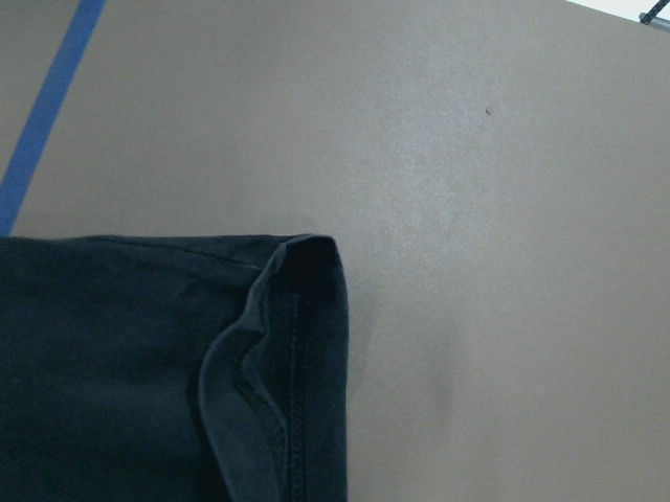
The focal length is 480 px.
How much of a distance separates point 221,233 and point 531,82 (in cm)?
16.8

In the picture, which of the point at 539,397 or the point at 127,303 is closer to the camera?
the point at 127,303

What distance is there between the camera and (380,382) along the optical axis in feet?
0.621

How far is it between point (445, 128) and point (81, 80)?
0.522 feet

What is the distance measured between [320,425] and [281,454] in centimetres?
1.7

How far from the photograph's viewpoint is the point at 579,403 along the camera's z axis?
0.659 ft

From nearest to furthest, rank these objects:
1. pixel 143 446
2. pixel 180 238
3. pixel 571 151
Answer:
pixel 143 446, pixel 180 238, pixel 571 151

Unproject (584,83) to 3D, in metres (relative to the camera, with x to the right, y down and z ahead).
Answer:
(0.126, -0.084, 0.244)

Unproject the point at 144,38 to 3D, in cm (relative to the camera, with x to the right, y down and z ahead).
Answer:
(-8.3, -9.2, 21.0)

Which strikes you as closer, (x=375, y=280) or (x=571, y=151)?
(x=375, y=280)

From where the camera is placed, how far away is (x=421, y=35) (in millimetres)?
235

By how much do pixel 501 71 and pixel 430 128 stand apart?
0.051 metres

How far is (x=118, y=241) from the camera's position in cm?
17.8

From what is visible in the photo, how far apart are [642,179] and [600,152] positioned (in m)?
0.024

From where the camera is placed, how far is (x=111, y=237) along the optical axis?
0.179m

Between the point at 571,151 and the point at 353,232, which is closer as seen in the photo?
the point at 353,232

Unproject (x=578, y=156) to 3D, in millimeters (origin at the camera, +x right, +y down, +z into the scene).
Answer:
(116, -45, 233)

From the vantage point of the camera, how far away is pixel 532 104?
23.6cm

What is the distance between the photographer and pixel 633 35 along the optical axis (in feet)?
0.847

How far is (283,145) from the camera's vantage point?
0.209 m

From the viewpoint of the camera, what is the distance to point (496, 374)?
198mm

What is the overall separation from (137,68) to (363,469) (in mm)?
187

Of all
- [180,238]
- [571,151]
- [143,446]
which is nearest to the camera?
[143,446]
